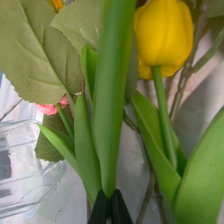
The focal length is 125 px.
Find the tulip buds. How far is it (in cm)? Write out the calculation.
Location: (163, 36)
Edges: (136, 41), (193, 35)
Apparent size = sqrt((193 - 136)^2 + (41 - 35)^2) = 57 px
True size: about 3.1 cm
Depth = focal length * true size / apparent size = 125 * 3.1 / 57 = 6.8 cm
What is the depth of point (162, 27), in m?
0.064
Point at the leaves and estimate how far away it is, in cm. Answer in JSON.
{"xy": [30, 57], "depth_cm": 10.1}
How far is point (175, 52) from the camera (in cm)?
6.8
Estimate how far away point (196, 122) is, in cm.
7.7
